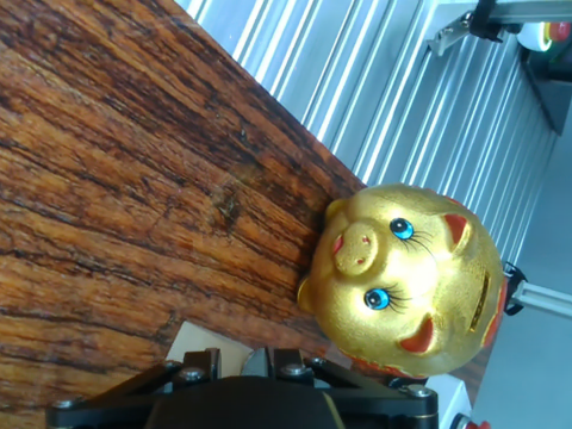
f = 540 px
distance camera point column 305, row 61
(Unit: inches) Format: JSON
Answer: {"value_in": 13.9}
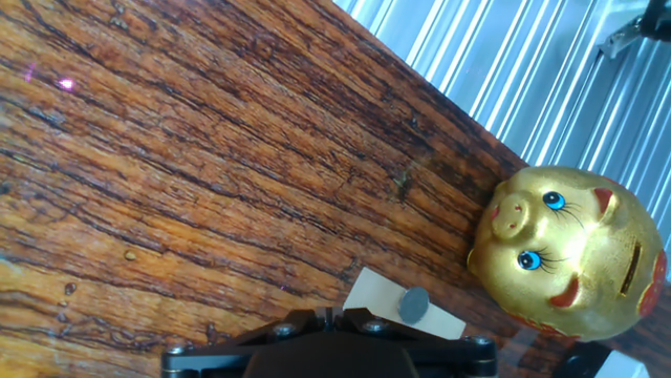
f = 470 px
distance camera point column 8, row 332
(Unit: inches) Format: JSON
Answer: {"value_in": 9.5}
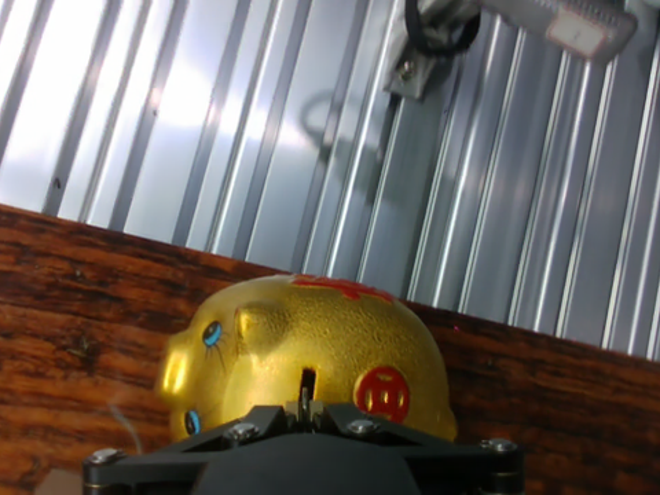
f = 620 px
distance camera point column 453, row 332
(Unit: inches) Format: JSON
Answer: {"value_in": 17.3}
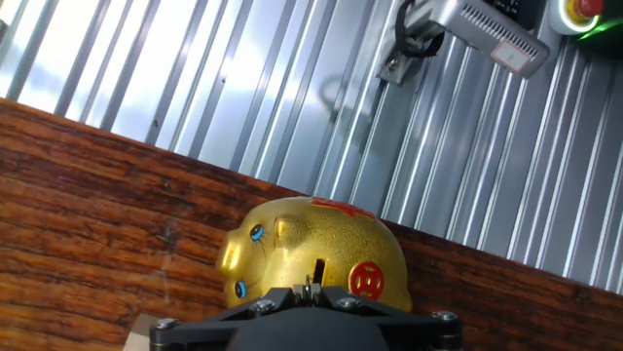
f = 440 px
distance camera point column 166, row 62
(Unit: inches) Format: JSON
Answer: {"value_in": 16.4}
